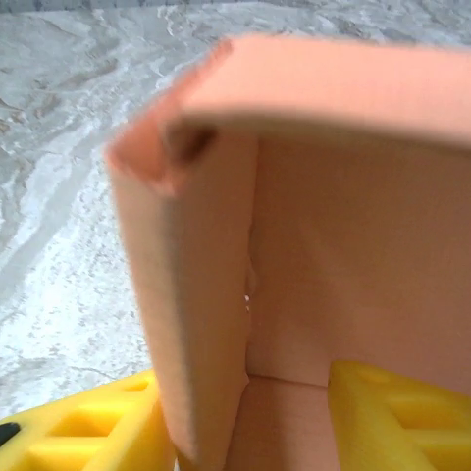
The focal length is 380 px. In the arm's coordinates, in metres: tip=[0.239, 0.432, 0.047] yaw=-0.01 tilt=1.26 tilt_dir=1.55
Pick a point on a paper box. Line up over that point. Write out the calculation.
Paper box: at (329, 200)
Spot straight below the gripper: (251, 422)
Error right in the image ≈ 0.012 m
Error up in the image ≈ 0.012 m
Image right, in the arm's axes = (cos(yaw), sin(yaw)) = (cos(-0.01), sin(-0.01)) = (1.000, -0.010)
Image up, in the arm's axes = (-sin(yaw), cos(yaw)) = (0.010, 1.000)
Move = error right × image right + error up × image up = 0.012 × (1.000, -0.010) + 0.012 × (0.010, 1.000) = (0.012, 0.012) m
Target = tip + move = (0.239, 0.432) + (0.012, 0.012) = (0.251, 0.444) m
Distance to move = √(0.012² + 0.012²) = 0.017 m
Lined up already (within 0.02 m)? 0.017 < 0.02, so yes
